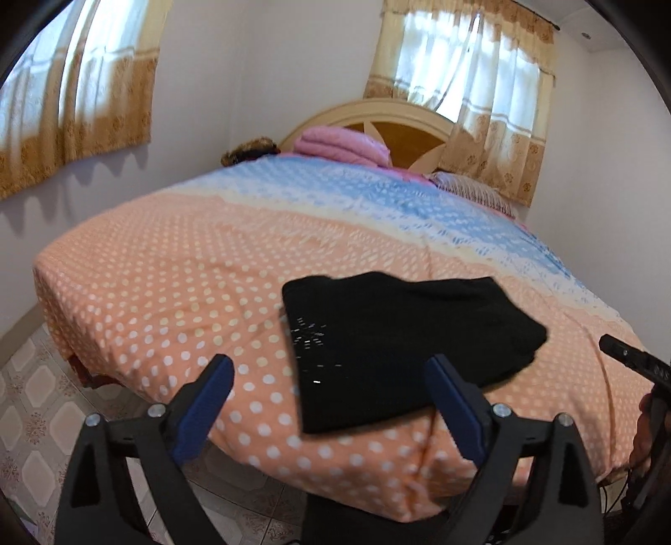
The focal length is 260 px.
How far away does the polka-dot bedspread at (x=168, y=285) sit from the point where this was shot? ~27.5 centimeters
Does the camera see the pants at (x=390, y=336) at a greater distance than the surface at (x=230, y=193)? no
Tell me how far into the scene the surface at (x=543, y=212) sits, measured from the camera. ~155.5 centimeters
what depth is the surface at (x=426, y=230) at ~61.5 centimeters
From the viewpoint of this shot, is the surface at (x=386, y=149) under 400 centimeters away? yes
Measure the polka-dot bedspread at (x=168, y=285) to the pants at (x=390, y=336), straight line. ~26.3 centimeters
